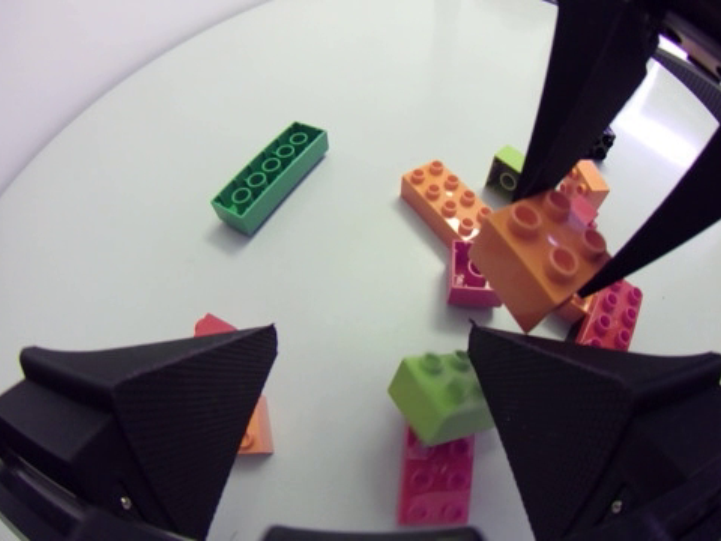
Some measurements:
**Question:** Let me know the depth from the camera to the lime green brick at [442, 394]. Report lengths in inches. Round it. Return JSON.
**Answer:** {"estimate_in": 4}

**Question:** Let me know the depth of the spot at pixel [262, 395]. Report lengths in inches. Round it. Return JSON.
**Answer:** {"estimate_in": 6}

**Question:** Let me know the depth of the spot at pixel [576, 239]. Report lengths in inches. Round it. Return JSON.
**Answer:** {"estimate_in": 3}

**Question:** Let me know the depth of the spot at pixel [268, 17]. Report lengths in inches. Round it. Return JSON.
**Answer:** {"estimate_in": 18}

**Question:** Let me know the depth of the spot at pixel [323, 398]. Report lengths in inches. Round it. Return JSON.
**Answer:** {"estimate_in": 7}

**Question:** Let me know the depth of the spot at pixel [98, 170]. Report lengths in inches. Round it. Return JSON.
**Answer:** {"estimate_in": 11}

